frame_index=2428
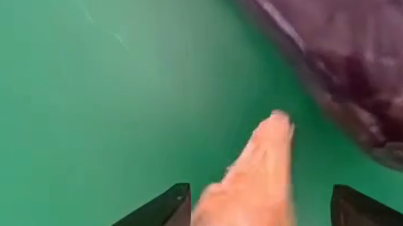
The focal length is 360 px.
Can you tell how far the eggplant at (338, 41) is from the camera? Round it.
It's roughly 4in from the lens.
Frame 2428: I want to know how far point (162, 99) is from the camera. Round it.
That's 5in.
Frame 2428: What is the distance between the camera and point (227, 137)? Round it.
Point (227, 137) sits about 5in away.
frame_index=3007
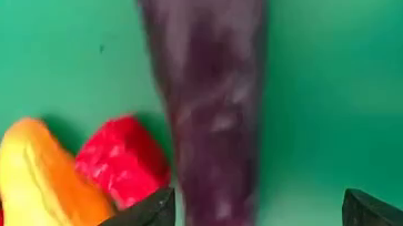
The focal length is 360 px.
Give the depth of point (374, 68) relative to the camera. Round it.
5in, roughly.
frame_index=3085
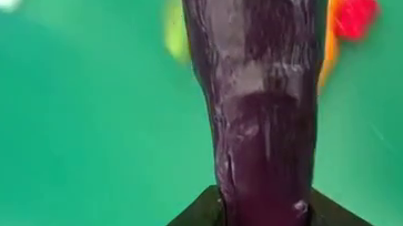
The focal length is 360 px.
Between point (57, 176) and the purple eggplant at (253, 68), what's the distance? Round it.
15in
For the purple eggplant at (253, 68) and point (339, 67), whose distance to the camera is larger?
Point (339, 67) lies farther out.
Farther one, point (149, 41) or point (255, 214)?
My answer is point (149, 41).
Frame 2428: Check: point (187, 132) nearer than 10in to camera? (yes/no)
yes
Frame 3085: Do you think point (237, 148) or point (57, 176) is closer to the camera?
Point (237, 148), it seems.
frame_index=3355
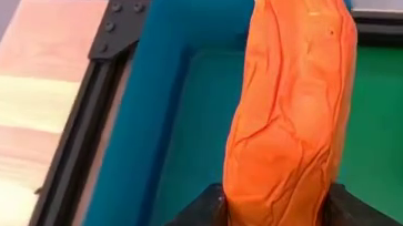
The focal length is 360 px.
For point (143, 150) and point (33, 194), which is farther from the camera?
Point (33, 194), I'd say.
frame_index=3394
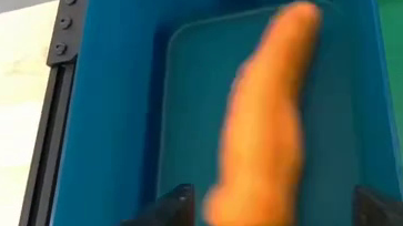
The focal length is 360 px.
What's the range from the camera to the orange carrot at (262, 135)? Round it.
Depth: 6in.
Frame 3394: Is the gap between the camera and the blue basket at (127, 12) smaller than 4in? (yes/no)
no
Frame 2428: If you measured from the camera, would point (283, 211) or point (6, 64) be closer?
I'd say point (283, 211).
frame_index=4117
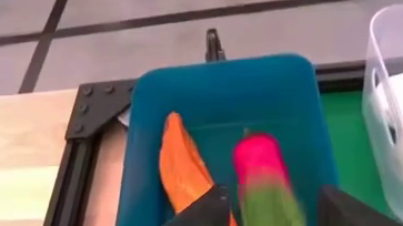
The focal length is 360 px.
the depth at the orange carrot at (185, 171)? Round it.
Depth: 10in.
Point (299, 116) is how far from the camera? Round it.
I'd say 12in.
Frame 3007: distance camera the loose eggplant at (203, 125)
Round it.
Roughly 4in from the viewpoint.
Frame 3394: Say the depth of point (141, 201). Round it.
The camera is 7in from point (141, 201).
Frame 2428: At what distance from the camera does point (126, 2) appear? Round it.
It's 5in away.
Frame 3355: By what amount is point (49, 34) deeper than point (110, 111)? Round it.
That's about 2in.
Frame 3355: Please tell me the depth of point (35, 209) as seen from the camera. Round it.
Estimated at 10in.
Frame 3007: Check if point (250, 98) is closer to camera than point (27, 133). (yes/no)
yes
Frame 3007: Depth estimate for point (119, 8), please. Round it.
It's roughly 6in from the lens.
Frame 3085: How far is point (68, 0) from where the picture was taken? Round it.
Its depth is about 17in.
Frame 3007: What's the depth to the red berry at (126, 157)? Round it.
Its depth is about 5in.
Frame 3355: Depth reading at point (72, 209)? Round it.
Roughly 10in.
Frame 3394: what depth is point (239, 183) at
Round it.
Around 6in.
